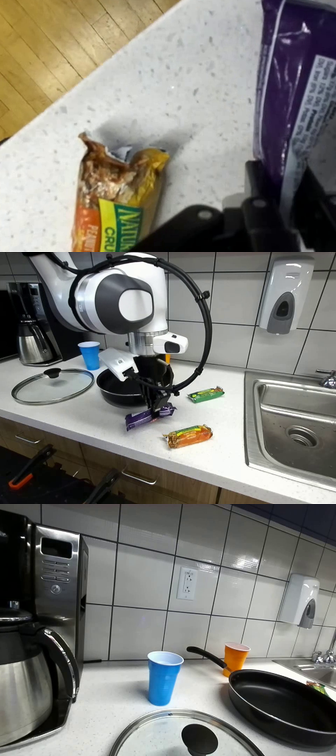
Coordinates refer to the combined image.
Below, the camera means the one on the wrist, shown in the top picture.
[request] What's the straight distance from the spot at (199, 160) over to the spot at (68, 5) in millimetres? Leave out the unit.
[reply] 938
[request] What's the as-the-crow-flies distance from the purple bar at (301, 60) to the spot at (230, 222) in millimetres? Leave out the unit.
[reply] 58
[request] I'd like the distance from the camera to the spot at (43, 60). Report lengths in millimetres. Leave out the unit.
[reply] 1102
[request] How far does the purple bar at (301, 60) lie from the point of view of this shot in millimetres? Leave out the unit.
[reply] 124
